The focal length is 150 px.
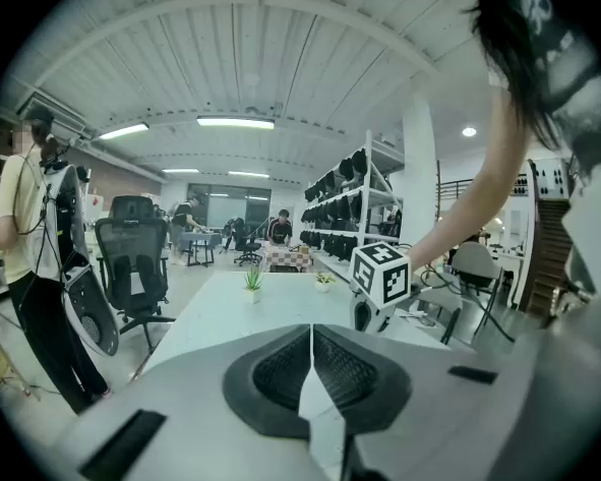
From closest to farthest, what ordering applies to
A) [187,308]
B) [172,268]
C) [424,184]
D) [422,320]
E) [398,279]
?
[398,279], [187,308], [422,320], [424,184], [172,268]

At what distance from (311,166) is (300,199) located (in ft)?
4.039

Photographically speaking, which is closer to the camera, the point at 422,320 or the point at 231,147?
the point at 422,320

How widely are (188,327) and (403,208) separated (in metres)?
1.742

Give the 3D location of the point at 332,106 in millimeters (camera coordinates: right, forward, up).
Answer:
(466, 1956, 2124)

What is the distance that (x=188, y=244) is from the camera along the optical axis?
3193 mm

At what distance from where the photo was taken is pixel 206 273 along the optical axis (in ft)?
9.323

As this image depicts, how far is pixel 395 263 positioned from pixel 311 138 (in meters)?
3.609

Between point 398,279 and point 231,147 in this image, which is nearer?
point 398,279

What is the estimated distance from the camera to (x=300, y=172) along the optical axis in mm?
4963

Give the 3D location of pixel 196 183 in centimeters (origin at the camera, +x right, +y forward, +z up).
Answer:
(-363.2, 469.2, 201.7)

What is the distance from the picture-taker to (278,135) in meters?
3.005

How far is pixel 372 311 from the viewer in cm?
23.4

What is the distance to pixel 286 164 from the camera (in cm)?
463.9

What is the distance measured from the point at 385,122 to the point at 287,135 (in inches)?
77.91

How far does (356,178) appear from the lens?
156.2cm

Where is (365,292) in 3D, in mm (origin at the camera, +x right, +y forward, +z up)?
(100, 216, -80)

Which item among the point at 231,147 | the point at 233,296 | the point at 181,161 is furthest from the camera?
the point at 181,161

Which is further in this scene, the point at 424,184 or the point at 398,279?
the point at 424,184

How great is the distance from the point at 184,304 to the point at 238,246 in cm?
235.4

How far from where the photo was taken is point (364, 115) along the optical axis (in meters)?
2.011

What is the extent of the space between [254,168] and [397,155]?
4453 millimetres

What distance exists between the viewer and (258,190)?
195.88 inches
